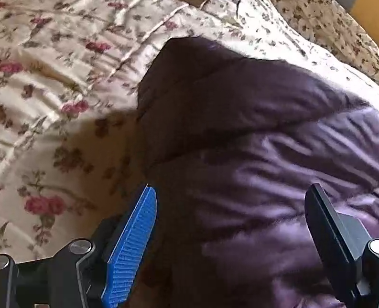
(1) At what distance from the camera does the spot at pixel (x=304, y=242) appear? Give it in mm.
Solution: 144 mm, roughly.
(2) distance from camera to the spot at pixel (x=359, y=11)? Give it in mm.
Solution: 823 mm.
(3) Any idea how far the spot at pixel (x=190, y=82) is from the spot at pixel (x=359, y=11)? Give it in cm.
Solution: Around 95.6 cm.
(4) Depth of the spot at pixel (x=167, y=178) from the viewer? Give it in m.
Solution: About 0.191 m from the camera.
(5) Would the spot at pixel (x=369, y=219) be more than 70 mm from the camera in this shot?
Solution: Yes.
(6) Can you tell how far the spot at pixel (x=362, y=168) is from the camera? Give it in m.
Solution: Maybe 0.180 m.
